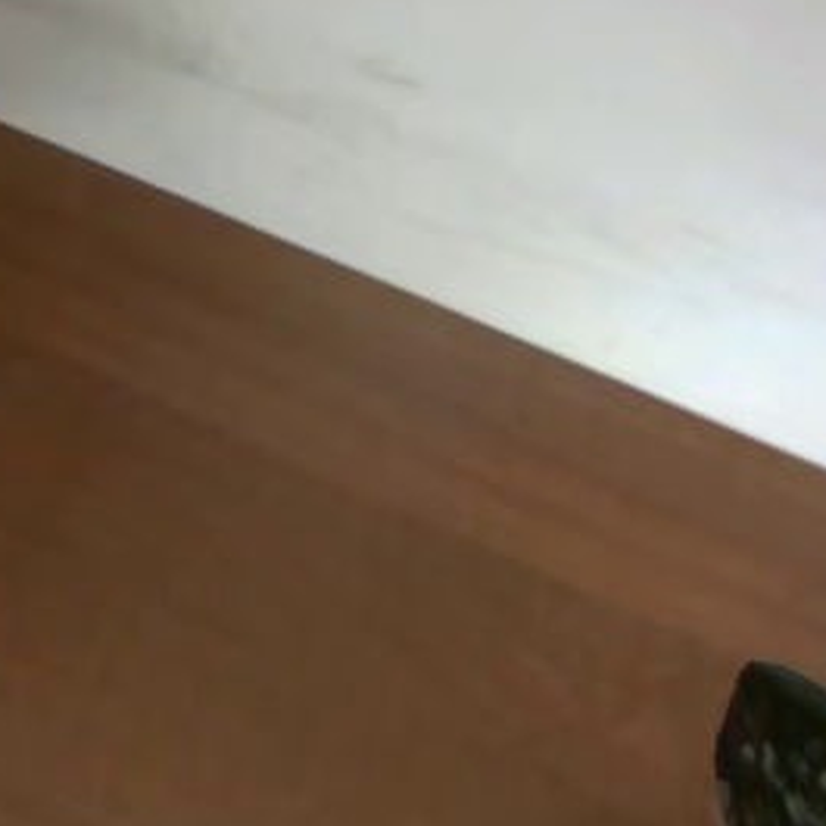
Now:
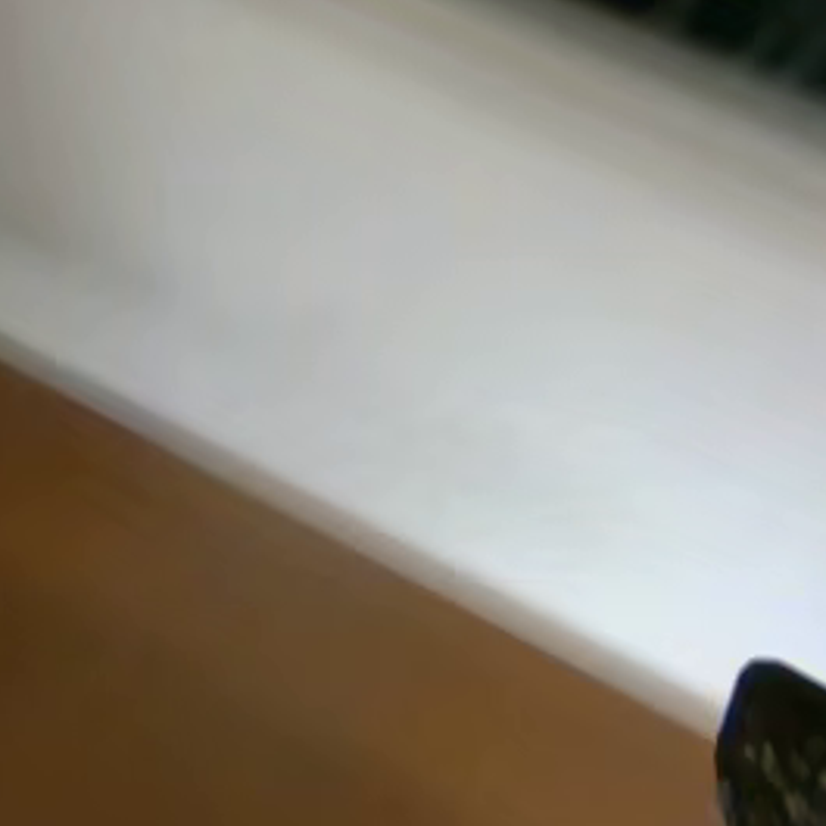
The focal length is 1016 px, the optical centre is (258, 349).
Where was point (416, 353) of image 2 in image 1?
[496, 102]
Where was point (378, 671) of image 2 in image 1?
[471, 455]
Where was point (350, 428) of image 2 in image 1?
[427, 197]
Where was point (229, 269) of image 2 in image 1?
[277, 24]
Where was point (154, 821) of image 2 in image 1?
[241, 615]
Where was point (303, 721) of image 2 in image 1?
[393, 510]
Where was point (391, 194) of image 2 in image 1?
out of view
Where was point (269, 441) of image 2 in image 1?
[340, 219]
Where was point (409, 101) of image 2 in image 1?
out of view
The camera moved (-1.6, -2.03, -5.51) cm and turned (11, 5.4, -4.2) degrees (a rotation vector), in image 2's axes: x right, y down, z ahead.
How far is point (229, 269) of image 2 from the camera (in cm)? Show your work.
Same point in image 1: (277, 24)
Lens distortion: small
With the camera's turn undone = (277, 24) rotated by (-11, -5.4, 4.2) degrees = (198, 227)
Disparity in y = 227 - 269 = -42 px
Pixels from centre = 227 - 349 = -122 px
Depth = (focal length * move down - pixels from centre * move ahead) / disparity = (1016 * (-2.03) - (-122) * (-5.51)) / (-42) = (-2062.48 - 672.22) / (-42) = -2734.7 / (-42) = 65.1 cm
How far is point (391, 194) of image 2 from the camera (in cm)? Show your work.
Same point in image 1: out of view, so can't triangulate
Depth: about 55.0 cm
